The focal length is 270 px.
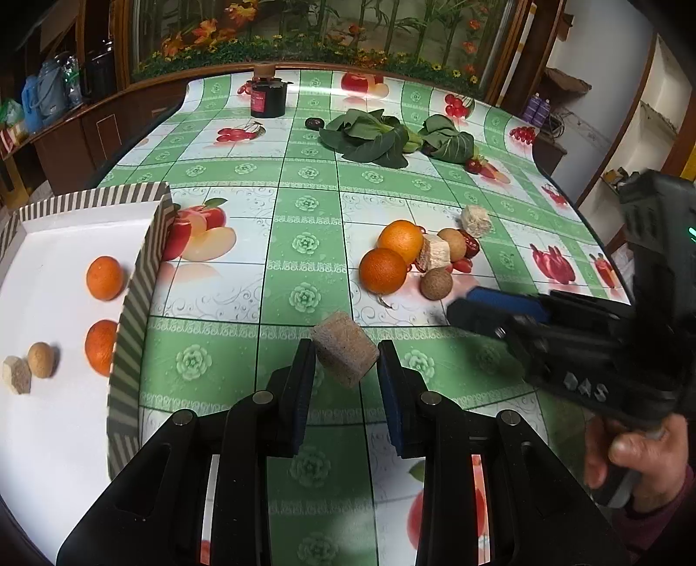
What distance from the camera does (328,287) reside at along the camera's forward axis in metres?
0.180

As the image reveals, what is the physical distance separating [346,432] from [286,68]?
3.885ft

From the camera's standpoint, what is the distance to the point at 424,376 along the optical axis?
0.153 metres

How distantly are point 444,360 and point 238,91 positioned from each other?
1.765 ft

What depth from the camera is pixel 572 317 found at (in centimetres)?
12.5

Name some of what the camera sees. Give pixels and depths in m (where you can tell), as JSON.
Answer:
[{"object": "small red fruit", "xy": [473, 165], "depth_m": 0.332}, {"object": "tan cut block", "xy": [343, 354], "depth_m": 0.108}, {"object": "dark jar", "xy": [269, 98], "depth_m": 0.319}, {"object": "small tan fruit", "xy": [40, 358]}, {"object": "white tray", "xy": [57, 243]}, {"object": "counter", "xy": [304, 204], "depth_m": 0.228}]

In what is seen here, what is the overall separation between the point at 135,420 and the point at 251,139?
324 mm

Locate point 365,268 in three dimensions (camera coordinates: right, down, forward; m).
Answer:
(0.013, -0.010, 0.169)

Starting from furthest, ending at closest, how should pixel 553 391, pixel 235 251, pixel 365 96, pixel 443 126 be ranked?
pixel 365 96, pixel 443 126, pixel 235 251, pixel 553 391

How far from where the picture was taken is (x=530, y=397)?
0.151 meters

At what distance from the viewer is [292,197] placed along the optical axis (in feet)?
0.758

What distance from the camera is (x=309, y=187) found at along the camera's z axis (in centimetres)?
24.3

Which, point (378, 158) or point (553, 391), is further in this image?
point (378, 158)

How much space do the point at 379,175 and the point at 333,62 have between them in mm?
1021

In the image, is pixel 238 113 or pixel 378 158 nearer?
pixel 378 158

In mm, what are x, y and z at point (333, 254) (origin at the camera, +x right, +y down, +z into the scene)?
(-8, -22, 198)

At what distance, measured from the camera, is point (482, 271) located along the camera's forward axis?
217 mm

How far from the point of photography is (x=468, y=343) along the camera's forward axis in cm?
17.2
